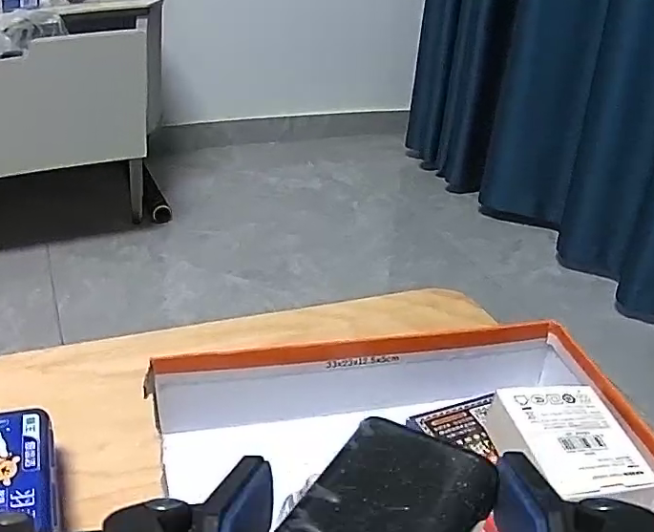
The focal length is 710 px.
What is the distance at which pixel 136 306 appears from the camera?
1102mm

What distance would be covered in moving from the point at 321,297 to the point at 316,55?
75.7cm

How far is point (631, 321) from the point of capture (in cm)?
116.0

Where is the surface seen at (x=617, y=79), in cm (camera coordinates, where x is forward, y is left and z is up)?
(112.7, -49.4, 32.8)

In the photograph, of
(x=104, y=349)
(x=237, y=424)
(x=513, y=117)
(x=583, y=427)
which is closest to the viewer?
(x=583, y=427)

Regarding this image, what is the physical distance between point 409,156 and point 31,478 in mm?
1561

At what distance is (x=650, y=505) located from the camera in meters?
0.277

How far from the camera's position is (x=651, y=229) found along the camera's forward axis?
1097 millimetres

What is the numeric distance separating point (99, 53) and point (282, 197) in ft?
1.755

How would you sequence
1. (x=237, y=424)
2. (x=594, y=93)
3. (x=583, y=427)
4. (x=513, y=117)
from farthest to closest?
1. (x=513, y=117)
2. (x=594, y=93)
3. (x=237, y=424)
4. (x=583, y=427)

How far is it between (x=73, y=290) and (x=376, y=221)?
0.611 m

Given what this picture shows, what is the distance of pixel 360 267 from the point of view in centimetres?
125.8

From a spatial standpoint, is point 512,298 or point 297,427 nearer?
point 297,427

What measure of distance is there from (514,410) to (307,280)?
90.4 centimetres

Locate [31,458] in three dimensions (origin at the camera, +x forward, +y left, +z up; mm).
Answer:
(284, 131, -82)

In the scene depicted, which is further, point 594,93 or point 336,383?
point 594,93

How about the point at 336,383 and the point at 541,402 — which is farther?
the point at 336,383

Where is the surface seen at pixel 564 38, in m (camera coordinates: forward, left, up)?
(1.261, -0.447, 0.441)

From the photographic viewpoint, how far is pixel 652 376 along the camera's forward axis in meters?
1.015

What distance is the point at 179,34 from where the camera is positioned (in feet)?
5.029

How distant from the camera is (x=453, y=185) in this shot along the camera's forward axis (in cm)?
157.6

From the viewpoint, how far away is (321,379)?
349mm

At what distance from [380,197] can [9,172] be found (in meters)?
0.774
